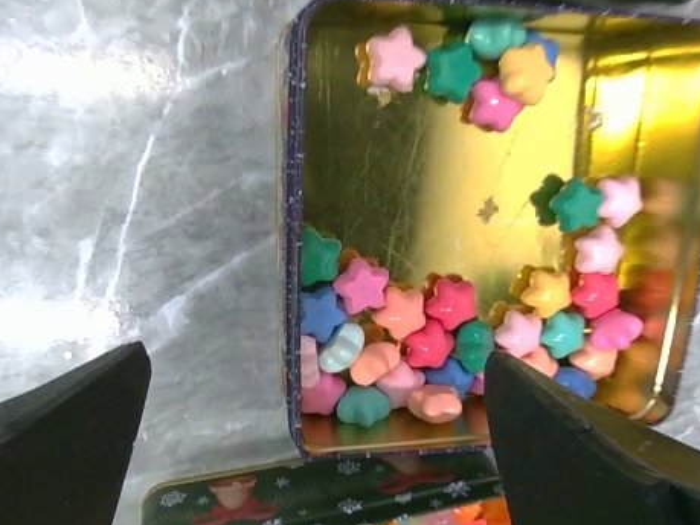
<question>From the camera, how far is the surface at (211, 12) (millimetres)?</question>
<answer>Approx. 233 mm.</answer>
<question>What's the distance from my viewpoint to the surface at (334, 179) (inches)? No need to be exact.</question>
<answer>Approx. 10 in.</answer>
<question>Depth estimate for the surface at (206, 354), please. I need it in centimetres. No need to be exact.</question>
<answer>Approx. 26 cm.</answer>
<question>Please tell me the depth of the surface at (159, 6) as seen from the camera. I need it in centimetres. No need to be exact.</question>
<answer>Approx. 23 cm.</answer>
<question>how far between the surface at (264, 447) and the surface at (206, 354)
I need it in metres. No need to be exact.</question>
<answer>Approx. 0.06 m.</answer>
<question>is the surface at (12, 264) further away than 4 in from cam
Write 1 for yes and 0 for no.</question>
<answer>1</answer>
